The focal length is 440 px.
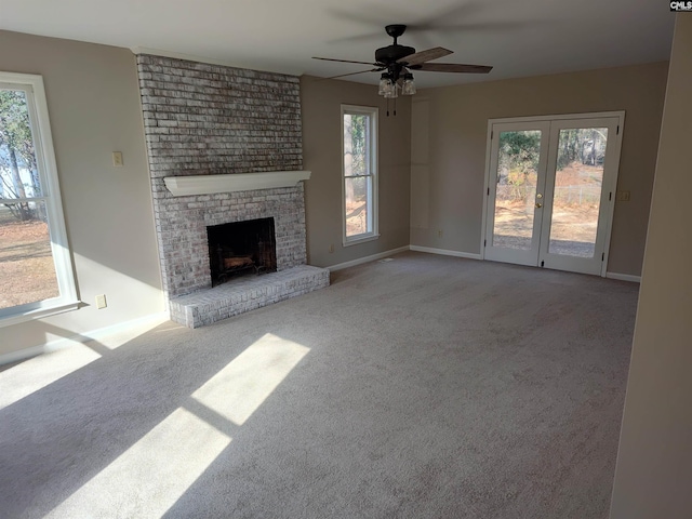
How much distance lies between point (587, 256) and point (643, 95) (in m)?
1.96

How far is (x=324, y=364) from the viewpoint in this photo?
333cm

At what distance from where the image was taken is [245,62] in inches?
176

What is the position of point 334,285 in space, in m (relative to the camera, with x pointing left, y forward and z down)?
(0.14, 5.33, 0.32)

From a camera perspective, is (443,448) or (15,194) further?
(15,194)

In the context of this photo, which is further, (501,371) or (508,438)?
(501,371)

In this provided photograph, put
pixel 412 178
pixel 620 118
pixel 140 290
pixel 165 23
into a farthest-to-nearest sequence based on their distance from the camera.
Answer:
1. pixel 412 178
2. pixel 620 118
3. pixel 140 290
4. pixel 165 23

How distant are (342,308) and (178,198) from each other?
6.38 feet

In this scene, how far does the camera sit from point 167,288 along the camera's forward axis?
4.29 metres

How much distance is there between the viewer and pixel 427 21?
3.22 meters

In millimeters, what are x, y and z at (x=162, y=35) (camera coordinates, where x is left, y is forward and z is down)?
(1434, 3422, -1756)

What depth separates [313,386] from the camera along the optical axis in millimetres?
3018

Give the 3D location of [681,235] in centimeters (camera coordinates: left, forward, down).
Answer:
(-85, 111, -6)

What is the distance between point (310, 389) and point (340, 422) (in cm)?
43

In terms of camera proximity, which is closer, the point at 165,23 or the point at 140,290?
the point at 165,23

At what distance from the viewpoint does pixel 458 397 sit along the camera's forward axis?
286 cm

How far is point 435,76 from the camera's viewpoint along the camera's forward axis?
18.0 ft

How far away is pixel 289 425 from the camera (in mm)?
2584

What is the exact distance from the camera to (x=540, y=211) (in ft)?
19.2

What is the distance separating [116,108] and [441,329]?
3467 millimetres

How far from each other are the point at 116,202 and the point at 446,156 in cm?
458

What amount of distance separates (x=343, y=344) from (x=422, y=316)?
3.31 feet

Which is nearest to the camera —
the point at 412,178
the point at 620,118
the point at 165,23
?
the point at 165,23
